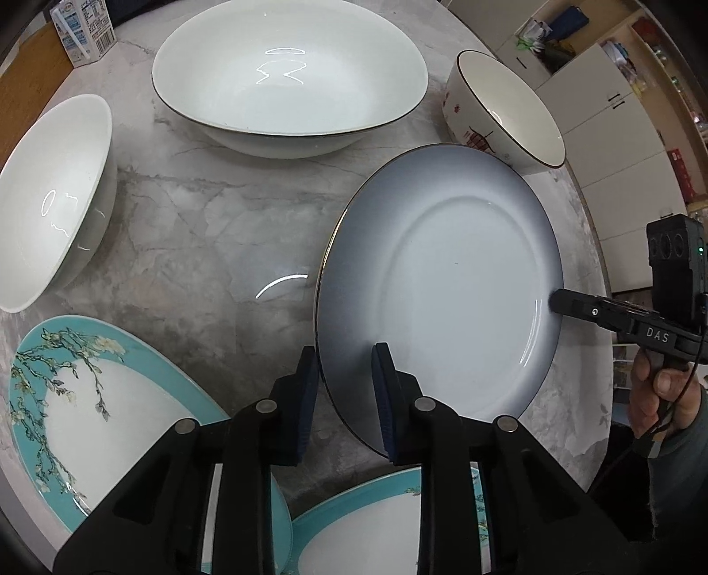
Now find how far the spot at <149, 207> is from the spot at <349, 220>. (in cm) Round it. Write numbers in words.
Fifteen centimetres.
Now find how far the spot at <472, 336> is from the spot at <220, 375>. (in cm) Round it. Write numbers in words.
Seventeen centimetres.
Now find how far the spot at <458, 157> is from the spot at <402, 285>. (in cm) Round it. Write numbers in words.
Nine centimetres.
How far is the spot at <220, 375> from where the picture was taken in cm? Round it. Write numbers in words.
Fifteen centimetres.
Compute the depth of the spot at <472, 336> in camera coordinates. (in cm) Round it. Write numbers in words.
Sixteen centimetres.
